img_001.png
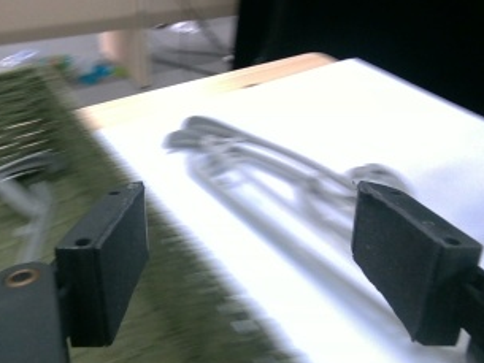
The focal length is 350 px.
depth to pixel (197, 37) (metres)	2.54
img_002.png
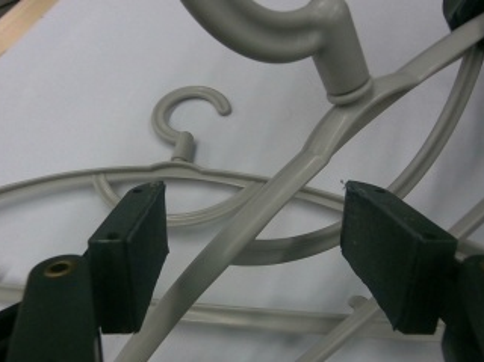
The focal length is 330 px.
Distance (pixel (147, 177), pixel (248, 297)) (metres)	0.11
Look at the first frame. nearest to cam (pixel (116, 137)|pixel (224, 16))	pixel (116, 137)
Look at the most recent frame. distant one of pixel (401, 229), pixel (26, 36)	pixel (26, 36)
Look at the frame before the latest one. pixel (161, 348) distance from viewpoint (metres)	0.25
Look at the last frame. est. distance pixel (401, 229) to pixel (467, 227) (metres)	0.17
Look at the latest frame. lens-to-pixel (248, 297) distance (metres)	0.19
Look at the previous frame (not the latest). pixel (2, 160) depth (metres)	0.33
